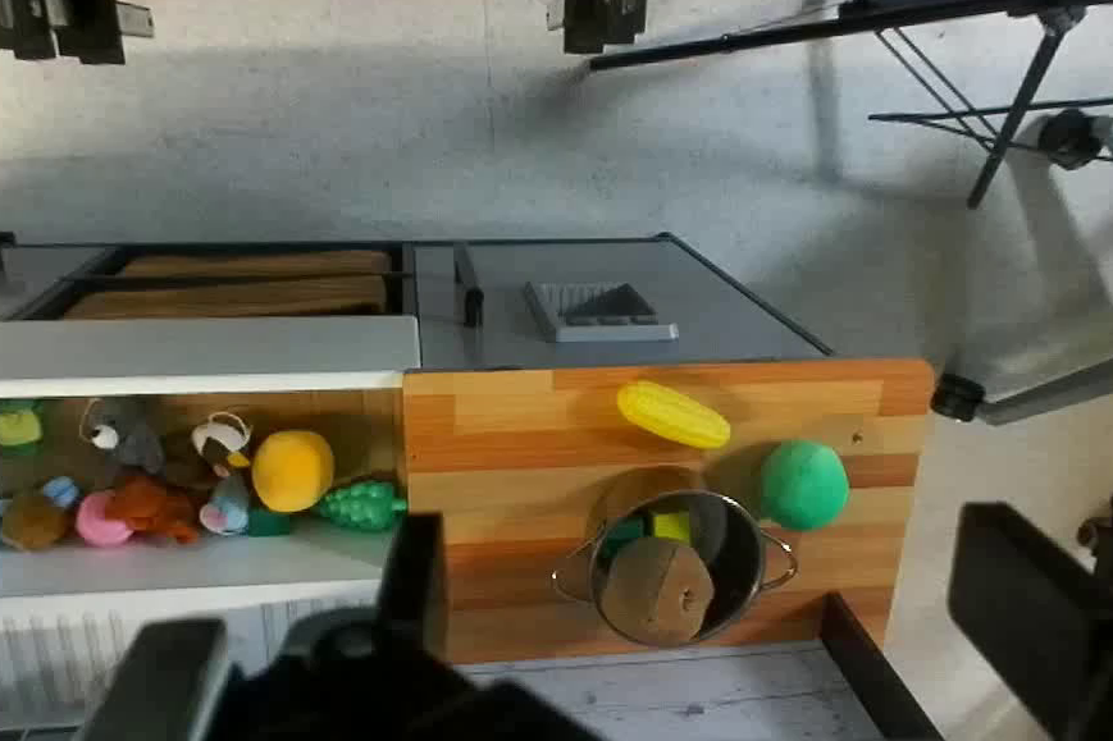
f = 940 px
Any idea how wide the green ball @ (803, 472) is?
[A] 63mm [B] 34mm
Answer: [A]
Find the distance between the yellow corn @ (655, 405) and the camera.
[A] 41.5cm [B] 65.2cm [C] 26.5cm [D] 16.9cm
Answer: [B]
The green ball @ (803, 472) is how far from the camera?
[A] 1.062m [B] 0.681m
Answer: [B]
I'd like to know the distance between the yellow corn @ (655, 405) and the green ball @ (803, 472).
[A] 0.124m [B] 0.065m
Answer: [A]
